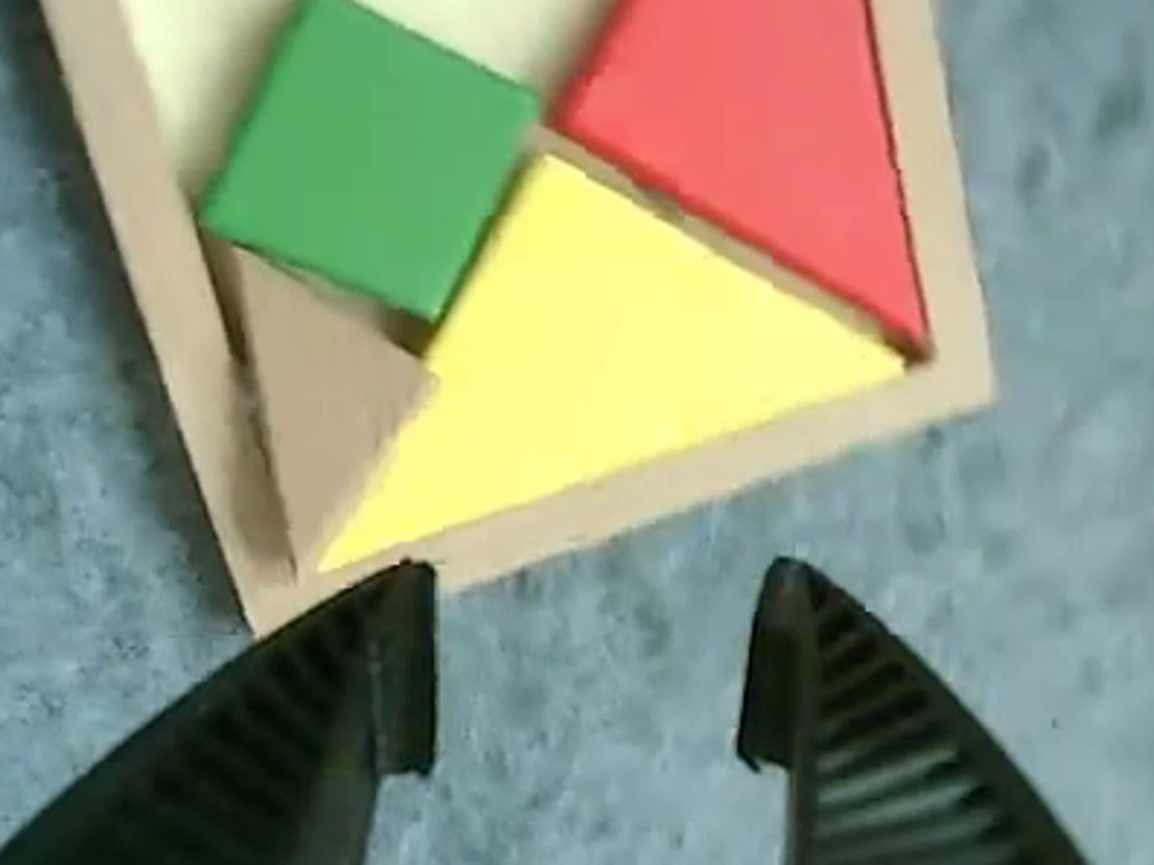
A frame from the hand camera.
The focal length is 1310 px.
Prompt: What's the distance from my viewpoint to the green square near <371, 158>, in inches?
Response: 6.8 in

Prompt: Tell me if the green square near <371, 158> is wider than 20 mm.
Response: yep

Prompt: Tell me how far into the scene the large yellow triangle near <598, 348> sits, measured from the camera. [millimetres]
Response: 186 mm

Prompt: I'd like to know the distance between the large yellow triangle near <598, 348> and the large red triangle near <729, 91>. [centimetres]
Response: 4.0 cm

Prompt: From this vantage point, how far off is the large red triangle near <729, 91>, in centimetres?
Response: 18.4 cm

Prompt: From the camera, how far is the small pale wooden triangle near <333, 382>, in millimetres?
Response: 176 mm

